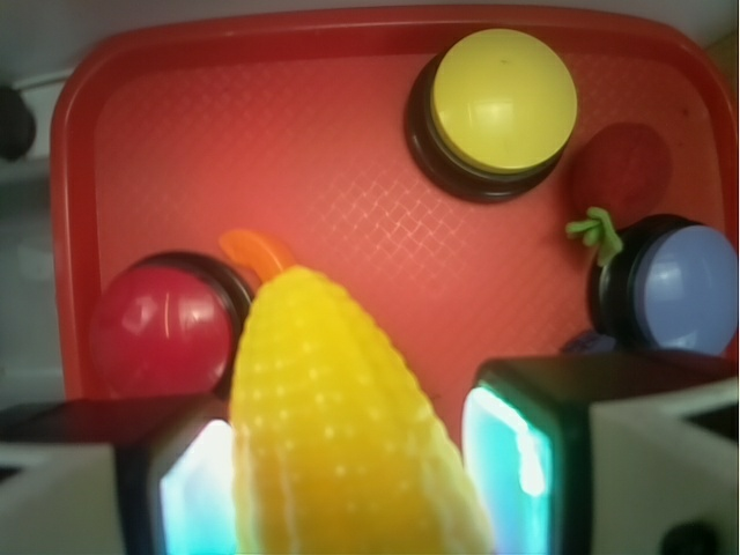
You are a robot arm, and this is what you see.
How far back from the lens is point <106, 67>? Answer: 195 mm.
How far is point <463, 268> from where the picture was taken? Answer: 208 mm.
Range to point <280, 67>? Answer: 205 mm.
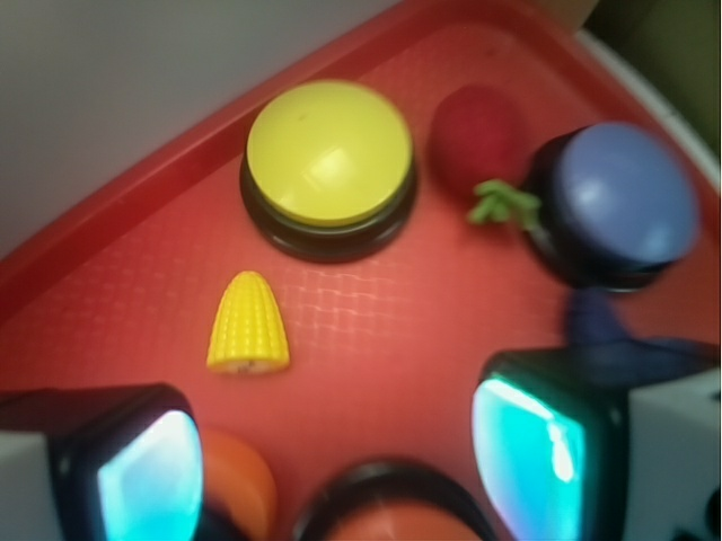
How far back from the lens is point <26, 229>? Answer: 158 mm.
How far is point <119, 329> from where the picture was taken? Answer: 168 mm.
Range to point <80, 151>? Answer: 152 mm.
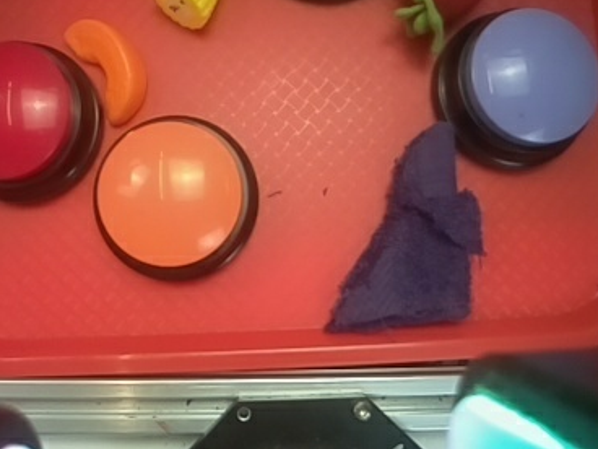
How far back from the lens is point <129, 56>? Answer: 282 mm.
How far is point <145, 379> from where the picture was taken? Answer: 274 mm.
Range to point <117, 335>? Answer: 277 mm.
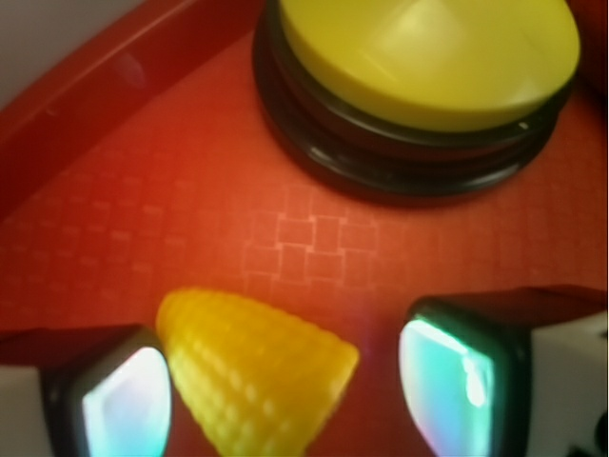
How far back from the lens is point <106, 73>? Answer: 82 mm.
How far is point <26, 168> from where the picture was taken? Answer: 84 mm.
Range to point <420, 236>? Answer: 83 mm.
